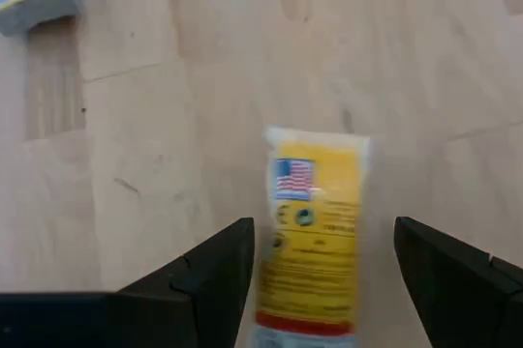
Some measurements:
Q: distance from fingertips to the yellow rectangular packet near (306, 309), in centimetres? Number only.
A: 2.7
